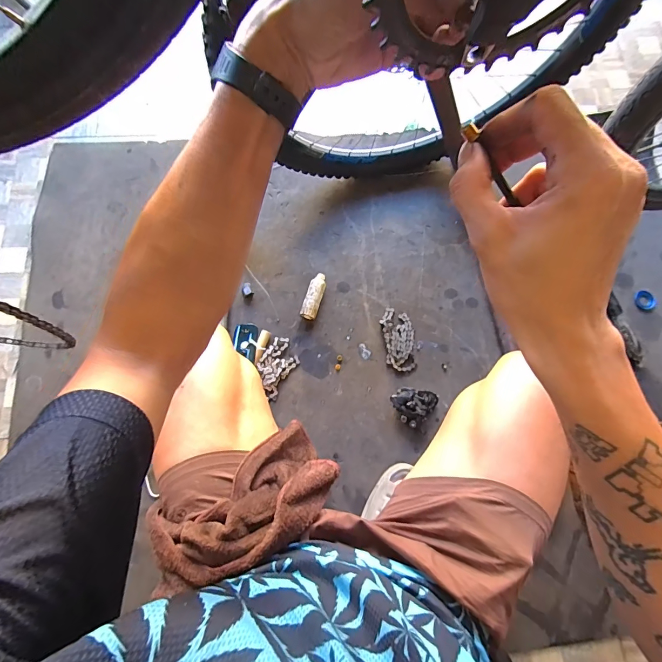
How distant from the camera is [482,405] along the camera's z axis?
526 millimetres

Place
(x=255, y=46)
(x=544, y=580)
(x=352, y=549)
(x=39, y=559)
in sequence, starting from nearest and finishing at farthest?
1. (x=39, y=559)
2. (x=255, y=46)
3. (x=352, y=549)
4. (x=544, y=580)

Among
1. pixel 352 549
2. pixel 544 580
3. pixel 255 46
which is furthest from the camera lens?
pixel 544 580

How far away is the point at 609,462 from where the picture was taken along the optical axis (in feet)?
0.68

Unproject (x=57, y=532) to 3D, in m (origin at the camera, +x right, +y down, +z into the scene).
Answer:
(-0.142, 0.105, 0.186)

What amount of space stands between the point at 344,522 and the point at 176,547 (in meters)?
0.21

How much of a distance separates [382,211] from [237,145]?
781mm

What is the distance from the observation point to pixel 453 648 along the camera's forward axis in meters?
0.37

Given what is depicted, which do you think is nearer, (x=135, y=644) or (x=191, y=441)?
(x=135, y=644)

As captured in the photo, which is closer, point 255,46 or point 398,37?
point 398,37

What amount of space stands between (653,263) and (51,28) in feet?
4.17

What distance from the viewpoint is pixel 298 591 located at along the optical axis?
0.33 m

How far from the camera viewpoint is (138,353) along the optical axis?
26.4 centimetres

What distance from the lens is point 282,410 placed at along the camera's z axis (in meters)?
0.84

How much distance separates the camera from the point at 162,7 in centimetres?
18.3

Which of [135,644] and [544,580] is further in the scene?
[544,580]

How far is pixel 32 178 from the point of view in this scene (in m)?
0.99

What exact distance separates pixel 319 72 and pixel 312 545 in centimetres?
50.9

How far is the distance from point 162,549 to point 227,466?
4.66 inches

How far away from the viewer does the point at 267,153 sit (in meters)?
0.28

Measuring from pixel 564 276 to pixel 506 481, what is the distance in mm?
369

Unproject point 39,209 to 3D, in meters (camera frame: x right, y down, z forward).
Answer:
(-0.790, -0.328, 0.966)

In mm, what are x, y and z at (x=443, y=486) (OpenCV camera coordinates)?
(155, 215, 493)
